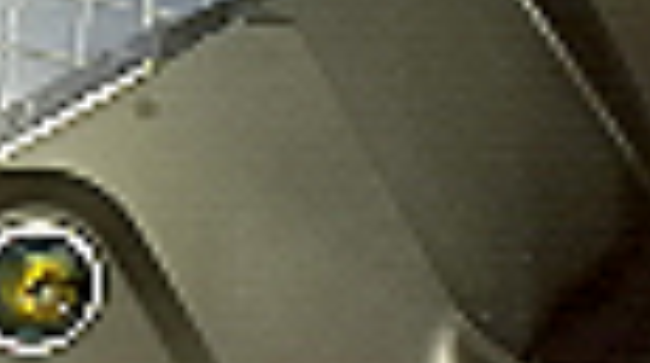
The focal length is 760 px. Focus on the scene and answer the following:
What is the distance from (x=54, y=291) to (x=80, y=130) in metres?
0.075

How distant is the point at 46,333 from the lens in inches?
12.22

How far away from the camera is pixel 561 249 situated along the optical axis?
486 millimetres

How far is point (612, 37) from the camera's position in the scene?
0.493 metres

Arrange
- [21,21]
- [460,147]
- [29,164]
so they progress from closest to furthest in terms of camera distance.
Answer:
1. [29,164]
2. [460,147]
3. [21,21]

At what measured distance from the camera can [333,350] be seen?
14.78 inches

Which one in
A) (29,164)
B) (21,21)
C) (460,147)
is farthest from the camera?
(21,21)

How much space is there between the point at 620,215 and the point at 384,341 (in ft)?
0.711

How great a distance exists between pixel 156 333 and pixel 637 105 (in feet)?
1.134

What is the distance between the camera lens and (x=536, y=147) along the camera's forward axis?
0.493 m

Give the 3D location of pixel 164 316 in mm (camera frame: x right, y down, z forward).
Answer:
(-73, 61, 341)

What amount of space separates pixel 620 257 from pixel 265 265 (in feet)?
0.866

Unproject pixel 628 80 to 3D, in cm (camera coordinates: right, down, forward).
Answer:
(19.8, -6.6, 49.8)

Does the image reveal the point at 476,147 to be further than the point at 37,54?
No

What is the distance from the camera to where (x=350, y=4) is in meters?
0.465

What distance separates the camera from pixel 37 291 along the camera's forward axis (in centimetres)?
30.4

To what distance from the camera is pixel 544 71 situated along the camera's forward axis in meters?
0.509

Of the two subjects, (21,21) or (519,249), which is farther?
(21,21)

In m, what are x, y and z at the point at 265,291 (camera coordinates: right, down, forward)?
(-0.029, 0.053, 0.365)

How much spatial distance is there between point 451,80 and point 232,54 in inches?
6.38

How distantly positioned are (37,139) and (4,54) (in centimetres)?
30.9

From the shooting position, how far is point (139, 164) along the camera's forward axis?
0.347m
